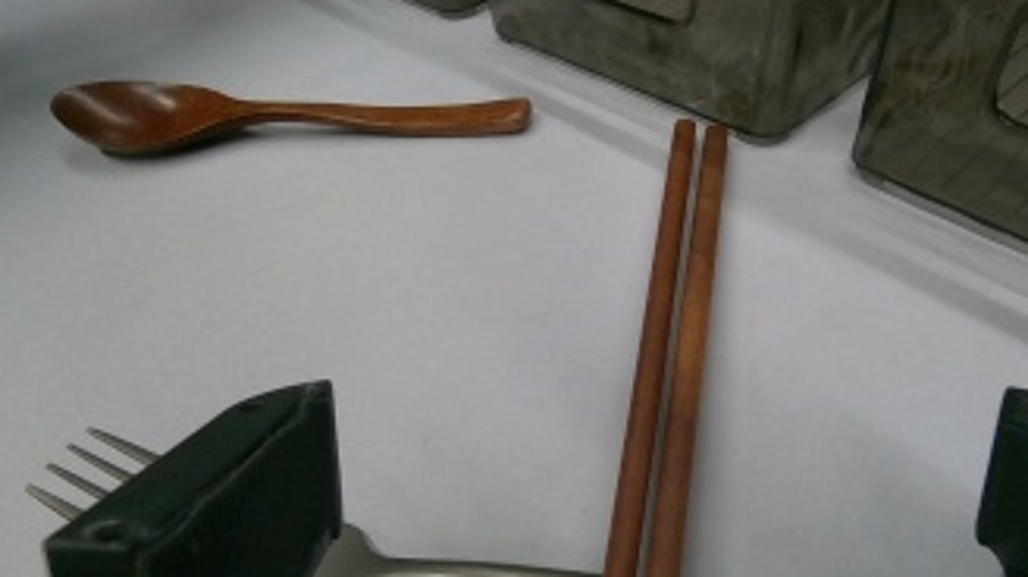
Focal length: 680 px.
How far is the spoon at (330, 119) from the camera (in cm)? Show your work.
Real size ≈ 17.7 cm
Endpoints: (57, 119), (528, 119)
Size in the image = 528 - 57 = 471 px
Distance = focal length * real size / size in the image = 680 * 17.7 / 471 = 25.6 cm
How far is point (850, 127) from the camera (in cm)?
22.8
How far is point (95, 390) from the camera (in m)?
0.183
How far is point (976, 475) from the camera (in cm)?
14.3
